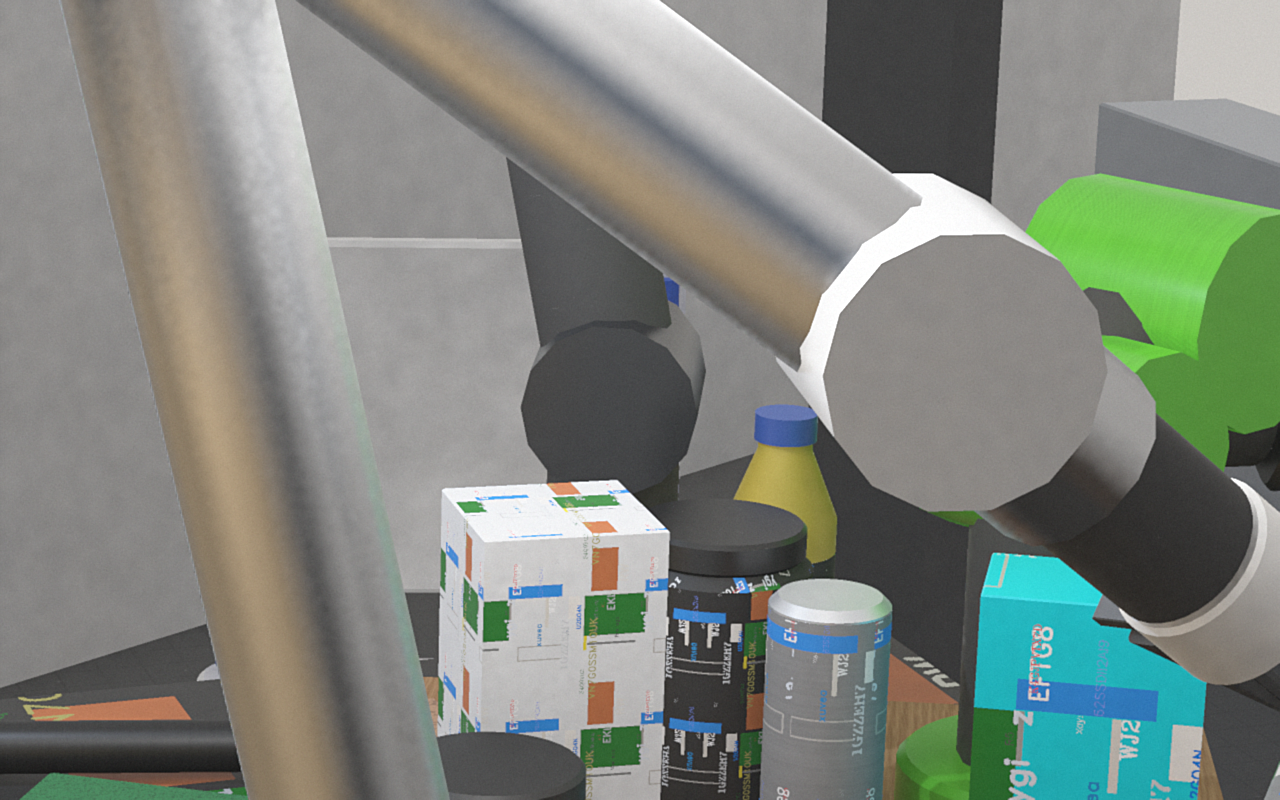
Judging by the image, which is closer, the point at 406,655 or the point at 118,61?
the point at 118,61

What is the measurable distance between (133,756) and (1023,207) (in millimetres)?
4608

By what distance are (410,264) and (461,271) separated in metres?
0.04

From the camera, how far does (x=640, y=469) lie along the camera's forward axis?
1615 mm

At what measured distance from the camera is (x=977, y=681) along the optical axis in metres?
1.40

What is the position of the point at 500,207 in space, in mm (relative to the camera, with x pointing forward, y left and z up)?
(4943, 203, 280)

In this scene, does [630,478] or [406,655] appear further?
[630,478]

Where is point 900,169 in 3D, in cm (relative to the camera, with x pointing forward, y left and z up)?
(358.0, -27.4, 24.2)

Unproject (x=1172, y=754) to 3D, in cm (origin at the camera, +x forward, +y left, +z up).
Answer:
(139.5, -21.8, -14.5)

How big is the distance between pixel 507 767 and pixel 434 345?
176.6 centimetres

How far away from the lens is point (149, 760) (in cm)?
158.4

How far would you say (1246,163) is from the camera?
4.63 meters

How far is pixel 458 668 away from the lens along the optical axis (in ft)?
4.38

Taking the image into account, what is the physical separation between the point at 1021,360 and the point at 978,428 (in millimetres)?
23

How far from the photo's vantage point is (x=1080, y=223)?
154.2cm

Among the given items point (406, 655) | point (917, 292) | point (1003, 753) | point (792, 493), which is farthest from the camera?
point (792, 493)

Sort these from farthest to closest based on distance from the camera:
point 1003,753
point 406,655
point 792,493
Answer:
point 792,493, point 1003,753, point 406,655

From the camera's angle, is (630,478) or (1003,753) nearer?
(1003,753)

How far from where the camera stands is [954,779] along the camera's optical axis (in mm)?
1525

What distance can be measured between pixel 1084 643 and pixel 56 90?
9.926 ft

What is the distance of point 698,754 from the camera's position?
1.50 metres

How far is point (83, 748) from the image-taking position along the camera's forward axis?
1.58 metres

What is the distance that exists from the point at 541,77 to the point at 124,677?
3517mm
